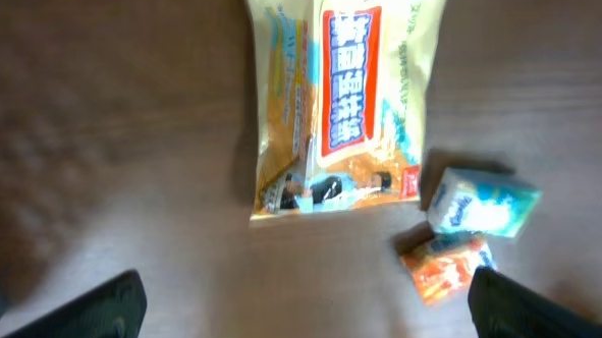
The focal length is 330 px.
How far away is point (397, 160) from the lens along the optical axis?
0.232 m

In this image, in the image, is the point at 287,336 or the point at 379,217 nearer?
the point at 379,217

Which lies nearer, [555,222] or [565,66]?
[565,66]

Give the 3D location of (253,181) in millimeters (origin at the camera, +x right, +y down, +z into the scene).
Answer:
(-37, 10, 258)

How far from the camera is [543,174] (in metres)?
0.283

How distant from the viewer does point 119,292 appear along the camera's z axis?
0.084 metres

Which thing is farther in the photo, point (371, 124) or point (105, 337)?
point (371, 124)

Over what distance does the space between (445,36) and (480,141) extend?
92mm

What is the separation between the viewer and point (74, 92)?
0.701 ft

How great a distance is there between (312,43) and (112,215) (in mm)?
204

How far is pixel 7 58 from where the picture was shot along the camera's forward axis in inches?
7.90

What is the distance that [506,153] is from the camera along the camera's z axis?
0.268 meters

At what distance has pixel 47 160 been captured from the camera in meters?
0.233

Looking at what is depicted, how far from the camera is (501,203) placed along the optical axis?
253mm

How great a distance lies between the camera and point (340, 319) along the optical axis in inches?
13.71

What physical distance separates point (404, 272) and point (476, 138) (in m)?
0.147

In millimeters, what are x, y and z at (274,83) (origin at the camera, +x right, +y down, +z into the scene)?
(-16, -52, 203)

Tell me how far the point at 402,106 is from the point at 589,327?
16.8 cm

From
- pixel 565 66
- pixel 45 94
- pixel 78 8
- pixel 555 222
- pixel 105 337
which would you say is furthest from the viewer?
pixel 555 222

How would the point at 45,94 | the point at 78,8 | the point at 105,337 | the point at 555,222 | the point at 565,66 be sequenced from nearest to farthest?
the point at 105,337 < the point at 78,8 < the point at 45,94 < the point at 565,66 < the point at 555,222

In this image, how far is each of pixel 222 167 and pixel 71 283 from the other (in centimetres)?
17.6

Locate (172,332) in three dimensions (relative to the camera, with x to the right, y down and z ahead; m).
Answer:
(-0.128, 0.163, 0.331)

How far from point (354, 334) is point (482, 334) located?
310 millimetres
